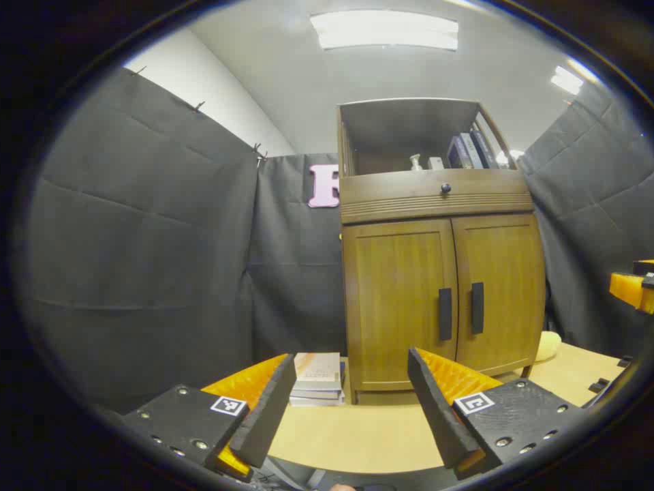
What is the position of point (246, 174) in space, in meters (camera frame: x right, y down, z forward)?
(-0.556, -0.545, 1.339)

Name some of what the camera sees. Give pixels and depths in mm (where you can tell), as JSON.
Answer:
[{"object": "small round knob", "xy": [445, 187], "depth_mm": 468}, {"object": "light wooden counter", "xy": [356, 430]}, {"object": "shoe cabinet", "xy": [442, 239], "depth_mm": 464}]

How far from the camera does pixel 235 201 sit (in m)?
1.21

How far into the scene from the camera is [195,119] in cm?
88.1

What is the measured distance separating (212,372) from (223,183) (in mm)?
1138

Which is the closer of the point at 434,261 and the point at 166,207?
the point at 434,261

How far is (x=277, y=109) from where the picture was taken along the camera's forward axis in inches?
78.23

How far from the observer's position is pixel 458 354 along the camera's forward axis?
383mm

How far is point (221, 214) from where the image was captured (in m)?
1.08

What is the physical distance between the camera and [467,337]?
1.260 ft

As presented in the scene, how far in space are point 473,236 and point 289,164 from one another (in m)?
1.37

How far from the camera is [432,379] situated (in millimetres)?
93

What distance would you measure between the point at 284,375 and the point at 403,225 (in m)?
0.47

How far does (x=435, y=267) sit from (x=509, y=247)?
0.646 ft

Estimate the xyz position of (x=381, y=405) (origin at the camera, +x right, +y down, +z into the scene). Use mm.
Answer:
(152, 565, 488)

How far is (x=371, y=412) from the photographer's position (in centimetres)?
46.5

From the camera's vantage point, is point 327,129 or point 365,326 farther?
point 327,129

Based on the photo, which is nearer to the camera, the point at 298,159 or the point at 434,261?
the point at 434,261
